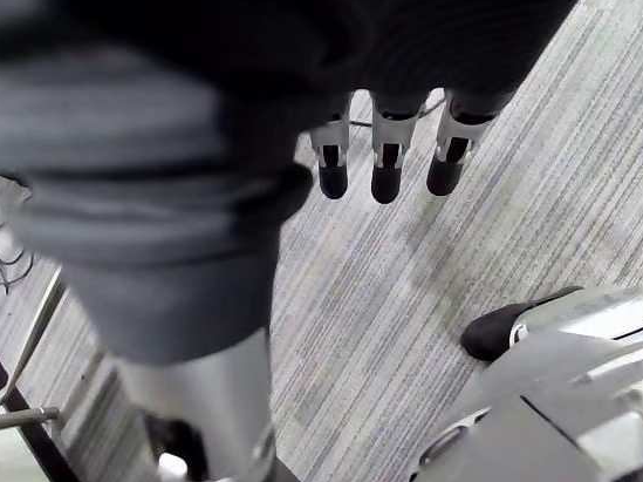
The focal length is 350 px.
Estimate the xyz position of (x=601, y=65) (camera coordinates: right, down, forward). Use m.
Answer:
(0.400, -0.251, 0.510)

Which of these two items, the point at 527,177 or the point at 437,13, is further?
the point at 527,177

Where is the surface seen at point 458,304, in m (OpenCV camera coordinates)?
(0.205, 0.095, 0.524)

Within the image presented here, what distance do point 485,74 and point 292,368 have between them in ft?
1.91

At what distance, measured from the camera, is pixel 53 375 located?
30.70 inches

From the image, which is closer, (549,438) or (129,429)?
(549,438)

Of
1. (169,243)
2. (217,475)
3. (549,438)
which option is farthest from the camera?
(549,438)

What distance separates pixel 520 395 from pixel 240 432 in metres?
0.15

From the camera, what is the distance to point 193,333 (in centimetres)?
6.6

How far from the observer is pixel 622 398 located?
0.417ft

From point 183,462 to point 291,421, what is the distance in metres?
0.56

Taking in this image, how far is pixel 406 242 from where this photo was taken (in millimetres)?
565

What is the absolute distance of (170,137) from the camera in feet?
0.16

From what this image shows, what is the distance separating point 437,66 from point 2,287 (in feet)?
3.86

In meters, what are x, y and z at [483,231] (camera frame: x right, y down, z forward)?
(0.242, -0.014, 0.529)

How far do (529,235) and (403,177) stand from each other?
8.07 inches

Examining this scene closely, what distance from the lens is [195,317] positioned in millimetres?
64

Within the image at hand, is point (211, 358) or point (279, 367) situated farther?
point (279, 367)

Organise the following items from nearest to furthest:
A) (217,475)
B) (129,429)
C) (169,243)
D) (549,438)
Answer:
(169,243)
(217,475)
(549,438)
(129,429)

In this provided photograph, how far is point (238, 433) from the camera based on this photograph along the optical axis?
8.2cm

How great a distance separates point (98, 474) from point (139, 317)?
88.1cm

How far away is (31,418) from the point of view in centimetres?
71.3

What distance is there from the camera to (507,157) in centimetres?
53.4
